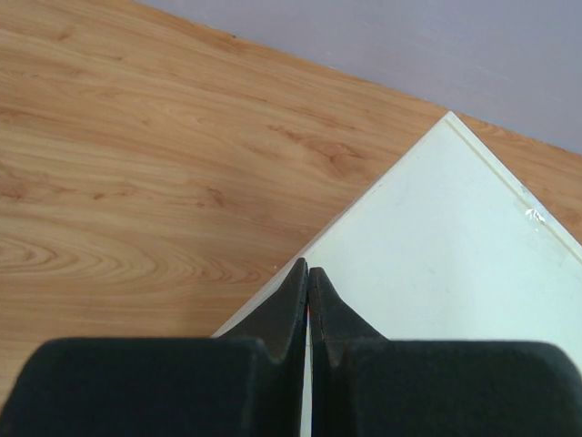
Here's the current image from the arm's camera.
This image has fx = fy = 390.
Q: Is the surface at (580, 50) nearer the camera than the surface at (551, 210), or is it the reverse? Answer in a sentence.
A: Pretty sure it's the surface at (580, 50).
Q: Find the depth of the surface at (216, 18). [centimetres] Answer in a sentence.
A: It's about 50.8 cm away.
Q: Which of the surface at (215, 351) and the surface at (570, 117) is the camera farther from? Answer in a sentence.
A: The surface at (570, 117) is the farther one.
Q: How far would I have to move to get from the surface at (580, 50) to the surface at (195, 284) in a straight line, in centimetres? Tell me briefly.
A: Roughly 57.0 cm in a straight line.
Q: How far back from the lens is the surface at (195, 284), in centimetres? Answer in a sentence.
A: It's about 38.7 cm away.
